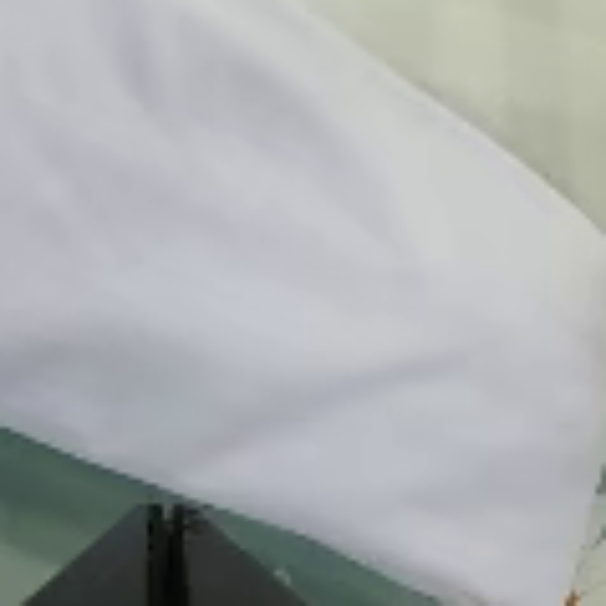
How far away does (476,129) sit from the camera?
18.20 inches

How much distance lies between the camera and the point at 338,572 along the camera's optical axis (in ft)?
1.421

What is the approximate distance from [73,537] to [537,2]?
31.5cm

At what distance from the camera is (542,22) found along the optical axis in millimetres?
544

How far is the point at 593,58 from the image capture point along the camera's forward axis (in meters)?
0.563

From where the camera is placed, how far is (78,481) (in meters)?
0.375

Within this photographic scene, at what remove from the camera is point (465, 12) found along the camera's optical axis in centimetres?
51.5

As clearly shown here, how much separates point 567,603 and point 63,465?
23.4 centimetres

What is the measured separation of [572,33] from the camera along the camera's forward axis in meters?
0.556

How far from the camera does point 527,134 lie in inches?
20.87

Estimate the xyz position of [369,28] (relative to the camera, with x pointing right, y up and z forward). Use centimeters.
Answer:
(2.5, 10.6, 48.0)

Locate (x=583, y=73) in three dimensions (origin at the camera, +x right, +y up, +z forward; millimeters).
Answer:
(122, 101, 557)

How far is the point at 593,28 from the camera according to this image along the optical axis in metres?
0.565

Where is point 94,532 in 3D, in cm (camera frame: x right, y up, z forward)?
(-6.5, -7.1, 37.5)
